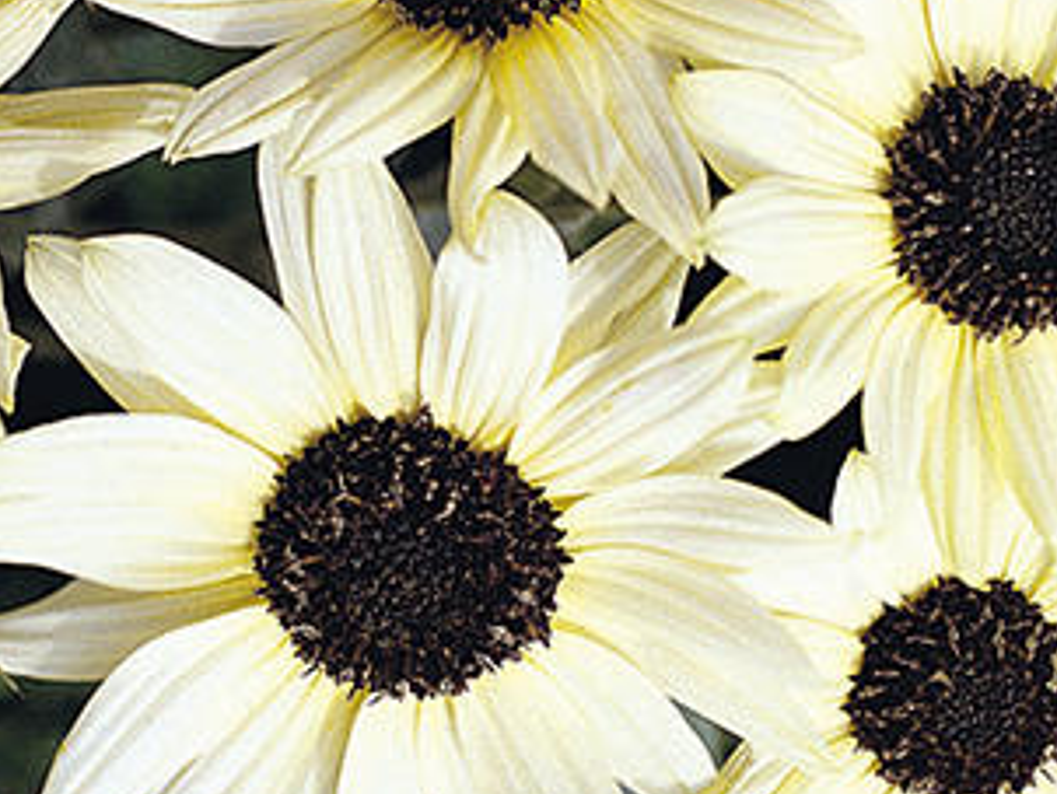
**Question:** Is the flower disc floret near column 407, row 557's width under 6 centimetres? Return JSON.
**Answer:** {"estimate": true}

